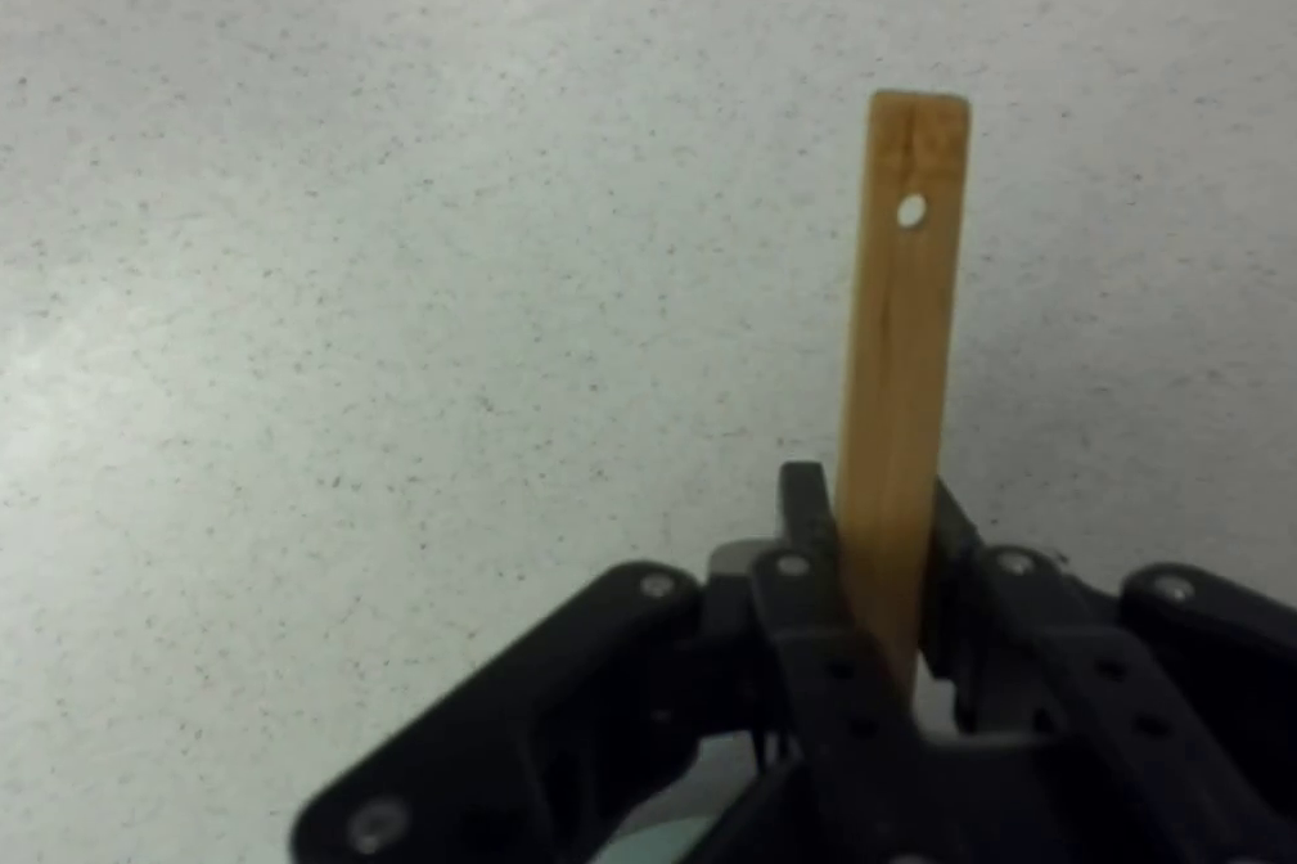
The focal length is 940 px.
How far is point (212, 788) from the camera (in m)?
0.282
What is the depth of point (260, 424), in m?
0.279
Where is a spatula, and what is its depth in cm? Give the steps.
Pixel: (906, 325)
Edges: (843, 387), (943, 397)
Apparent span = sqrt((943 - 843)^2 + (397 - 387)^2) = 100 px
Actual span ≈ 1.4 cm
Distance = focal length * actual span / apparent span = 940 * 1.4 / 100 = 13.2 cm
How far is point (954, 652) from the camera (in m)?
0.132
